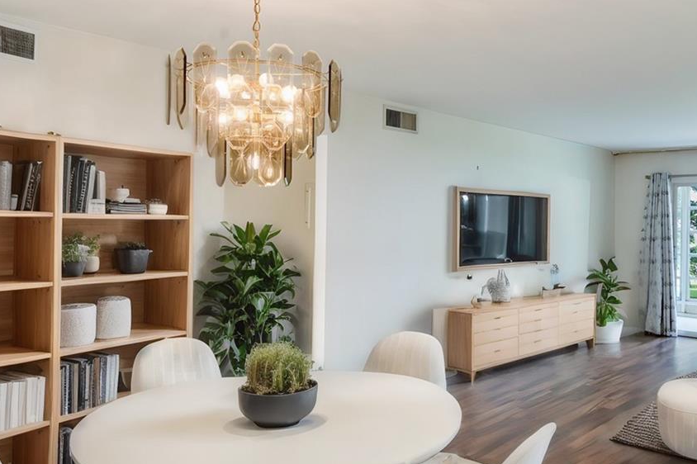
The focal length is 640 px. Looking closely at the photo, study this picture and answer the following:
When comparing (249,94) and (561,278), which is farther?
(561,278)

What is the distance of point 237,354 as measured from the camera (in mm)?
4063

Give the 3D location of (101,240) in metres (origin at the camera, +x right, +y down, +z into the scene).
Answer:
(-1.36, 0.05, 3.65)

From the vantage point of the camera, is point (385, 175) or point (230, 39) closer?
point (230, 39)

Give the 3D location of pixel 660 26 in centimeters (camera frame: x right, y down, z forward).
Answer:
(155, -102, 311)

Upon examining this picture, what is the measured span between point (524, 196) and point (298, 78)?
3.32 m

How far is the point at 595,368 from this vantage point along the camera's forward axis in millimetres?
6152

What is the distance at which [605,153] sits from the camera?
8.38 m

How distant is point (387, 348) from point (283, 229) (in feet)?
4.76

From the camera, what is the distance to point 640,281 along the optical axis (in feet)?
27.1

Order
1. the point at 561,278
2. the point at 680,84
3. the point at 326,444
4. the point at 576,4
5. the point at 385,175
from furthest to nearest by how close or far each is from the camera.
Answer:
1. the point at 561,278
2. the point at 385,175
3. the point at 680,84
4. the point at 576,4
5. the point at 326,444

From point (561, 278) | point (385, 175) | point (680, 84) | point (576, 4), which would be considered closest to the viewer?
point (576, 4)

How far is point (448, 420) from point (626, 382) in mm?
4087

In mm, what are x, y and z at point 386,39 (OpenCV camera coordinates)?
(210, -1047, 3484)

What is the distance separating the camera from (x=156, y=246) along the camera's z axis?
12.6 ft

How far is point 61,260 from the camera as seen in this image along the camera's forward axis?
3.16m

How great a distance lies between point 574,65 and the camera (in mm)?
3956

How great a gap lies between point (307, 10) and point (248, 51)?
0.94m

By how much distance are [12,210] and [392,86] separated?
8.70 feet

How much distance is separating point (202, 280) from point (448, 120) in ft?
9.14

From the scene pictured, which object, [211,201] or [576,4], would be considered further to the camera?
[211,201]

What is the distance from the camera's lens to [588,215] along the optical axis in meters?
8.01

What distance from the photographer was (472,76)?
431 centimetres
